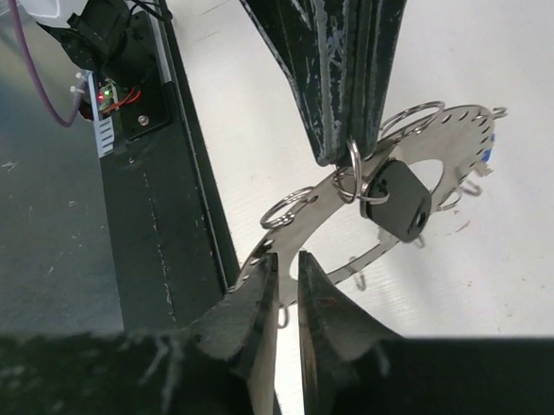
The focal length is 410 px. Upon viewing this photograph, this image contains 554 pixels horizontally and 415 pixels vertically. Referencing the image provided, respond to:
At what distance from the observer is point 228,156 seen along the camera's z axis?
49.9 centimetres

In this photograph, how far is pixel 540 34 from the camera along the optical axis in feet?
1.380

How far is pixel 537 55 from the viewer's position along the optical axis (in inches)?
16.36

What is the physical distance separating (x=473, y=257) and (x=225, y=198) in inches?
10.85

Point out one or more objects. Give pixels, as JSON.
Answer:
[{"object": "black-headed key", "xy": [397, 201]}, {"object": "flat grey keyring", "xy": [458, 134]}]

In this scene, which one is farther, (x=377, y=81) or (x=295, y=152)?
(x=295, y=152)

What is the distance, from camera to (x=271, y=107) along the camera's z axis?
49.8 cm

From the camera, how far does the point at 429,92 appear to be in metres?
0.441

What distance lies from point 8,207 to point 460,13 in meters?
0.644

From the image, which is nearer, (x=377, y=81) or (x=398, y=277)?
(x=377, y=81)

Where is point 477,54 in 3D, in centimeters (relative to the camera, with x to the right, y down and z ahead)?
(21.9, -16.7, 43.7)

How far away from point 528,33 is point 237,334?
491 mm

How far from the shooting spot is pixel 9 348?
34 millimetres

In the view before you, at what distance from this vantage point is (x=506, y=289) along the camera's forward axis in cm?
36.7

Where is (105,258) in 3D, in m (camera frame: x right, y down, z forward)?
(-0.215, 0.065, 0.515)

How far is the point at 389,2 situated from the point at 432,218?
0.343m

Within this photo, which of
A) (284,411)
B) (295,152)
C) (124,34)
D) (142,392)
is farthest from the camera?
(124,34)

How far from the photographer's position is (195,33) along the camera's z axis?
22.41 inches
